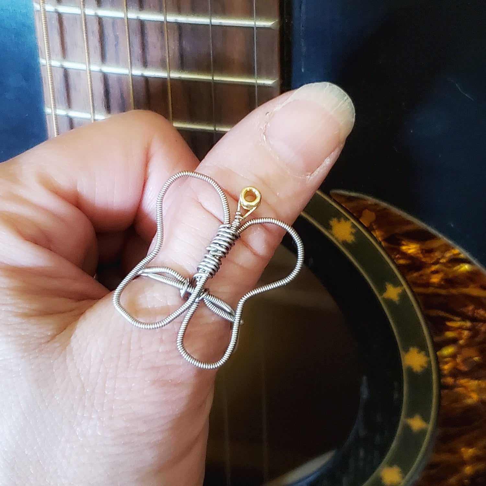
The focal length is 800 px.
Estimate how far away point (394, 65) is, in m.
0.169
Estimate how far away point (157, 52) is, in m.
0.190
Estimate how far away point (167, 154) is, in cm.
17.4
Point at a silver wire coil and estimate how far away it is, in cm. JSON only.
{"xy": [205, 272], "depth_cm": 13.9}
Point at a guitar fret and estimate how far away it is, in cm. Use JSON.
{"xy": [169, 17], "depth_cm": 18.5}
